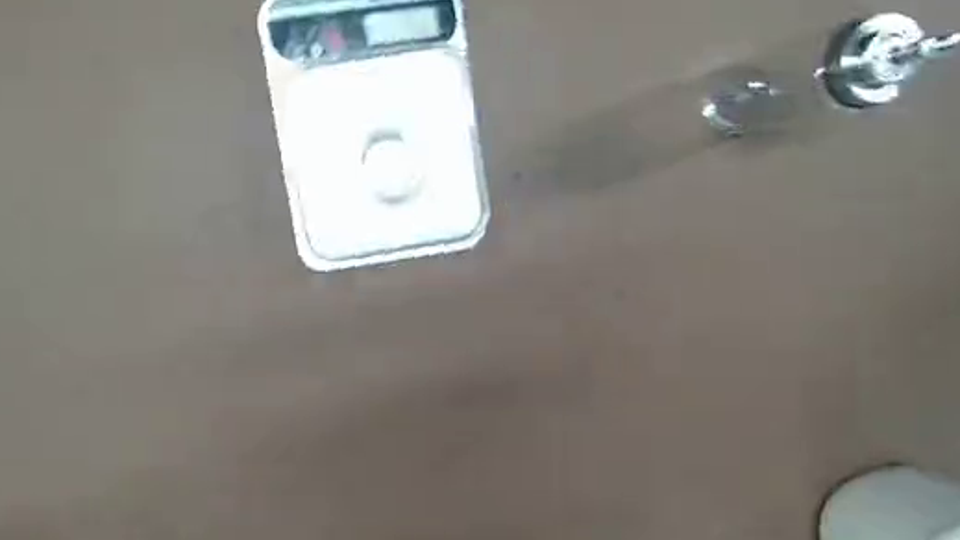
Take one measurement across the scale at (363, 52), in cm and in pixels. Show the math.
Actual size: about 14.8 cm
Edge pixels: (278, 133), (474, 107)
Apparent size = sqrt((474 - 278)^2 + (133 - 107)^2) = 198 px
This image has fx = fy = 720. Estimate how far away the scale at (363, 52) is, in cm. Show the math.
Depth = focal length * actual size / apparent size = 720 * 14.8 / 198 = 53.8 cm
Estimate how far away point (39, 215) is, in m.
0.548
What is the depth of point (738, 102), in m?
0.578
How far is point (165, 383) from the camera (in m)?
0.583
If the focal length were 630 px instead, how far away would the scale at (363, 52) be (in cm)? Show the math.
Depth = focal length * actual size / apparent size = 630 * 14.8 / 198 = 47.1 cm
